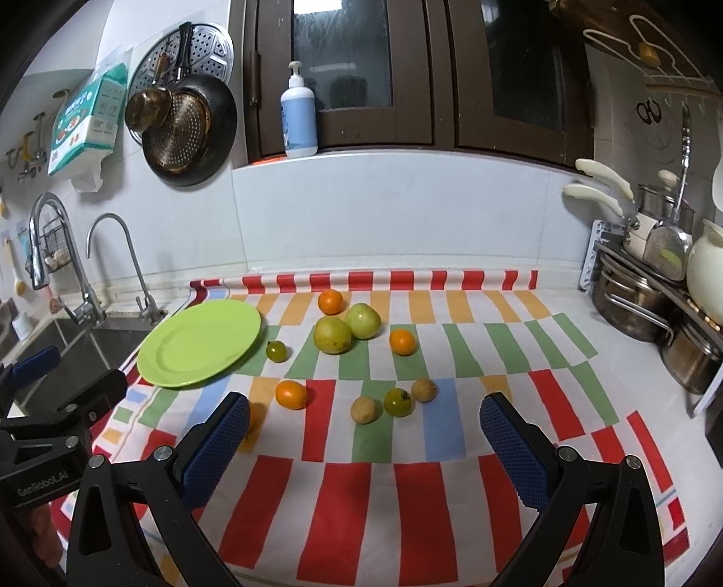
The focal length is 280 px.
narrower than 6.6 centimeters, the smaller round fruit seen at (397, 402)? Yes
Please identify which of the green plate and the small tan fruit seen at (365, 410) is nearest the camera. It's the small tan fruit.
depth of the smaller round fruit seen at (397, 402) I'd estimate 26.4 centimeters.
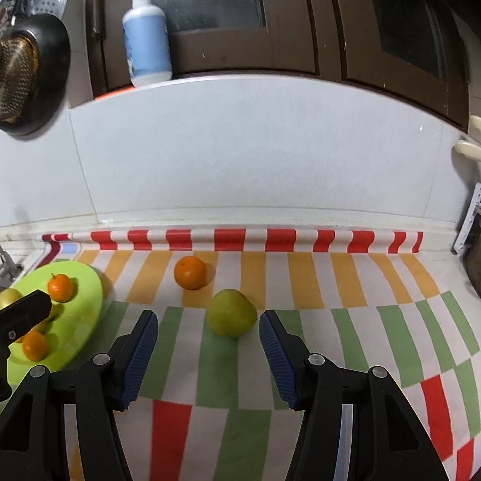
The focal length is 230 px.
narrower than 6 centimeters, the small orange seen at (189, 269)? Yes
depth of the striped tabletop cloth I'd estimate 24.6 centimeters.
